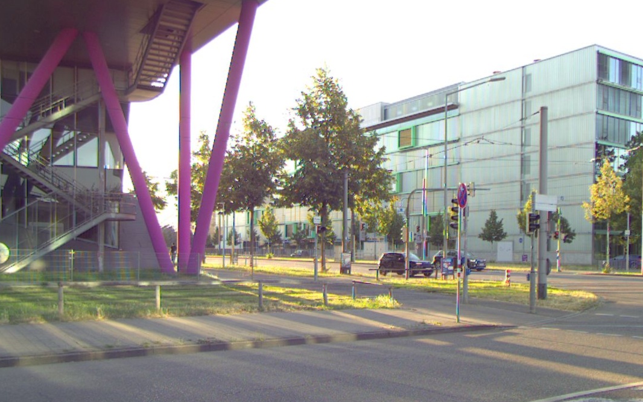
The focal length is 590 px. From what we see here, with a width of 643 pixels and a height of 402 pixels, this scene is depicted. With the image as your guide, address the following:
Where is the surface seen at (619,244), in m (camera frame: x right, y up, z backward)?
(38.76, -5.52, -79.62)

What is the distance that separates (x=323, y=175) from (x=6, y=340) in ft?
98.9

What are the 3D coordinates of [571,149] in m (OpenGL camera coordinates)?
(31.69, 6.18, -78.31)

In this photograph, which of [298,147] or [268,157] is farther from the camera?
[268,157]

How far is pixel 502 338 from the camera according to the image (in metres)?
11.3

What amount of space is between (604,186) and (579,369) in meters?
34.9

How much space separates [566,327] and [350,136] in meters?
26.6

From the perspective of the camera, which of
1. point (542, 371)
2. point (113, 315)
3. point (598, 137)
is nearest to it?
point (542, 371)

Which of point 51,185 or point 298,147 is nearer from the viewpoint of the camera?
point 51,185

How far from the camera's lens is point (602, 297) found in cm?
2089

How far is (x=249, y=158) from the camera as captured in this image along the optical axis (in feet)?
164

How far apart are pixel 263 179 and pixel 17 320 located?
126 ft

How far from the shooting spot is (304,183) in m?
38.7

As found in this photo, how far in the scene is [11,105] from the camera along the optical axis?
28.0 metres

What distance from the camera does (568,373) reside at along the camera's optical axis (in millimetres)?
7813

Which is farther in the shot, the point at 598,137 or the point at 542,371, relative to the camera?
the point at 598,137

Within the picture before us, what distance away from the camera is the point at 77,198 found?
31710 mm

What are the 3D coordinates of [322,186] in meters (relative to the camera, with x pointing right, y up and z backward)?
(0.01, 0.86, -38.09)

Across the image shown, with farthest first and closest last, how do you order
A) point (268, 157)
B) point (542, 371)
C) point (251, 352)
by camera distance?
point (268, 157) > point (251, 352) > point (542, 371)

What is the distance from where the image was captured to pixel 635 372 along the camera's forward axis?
797 centimetres

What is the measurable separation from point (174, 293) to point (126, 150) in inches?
564

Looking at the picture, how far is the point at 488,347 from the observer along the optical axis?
400 inches

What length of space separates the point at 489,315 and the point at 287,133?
27313mm
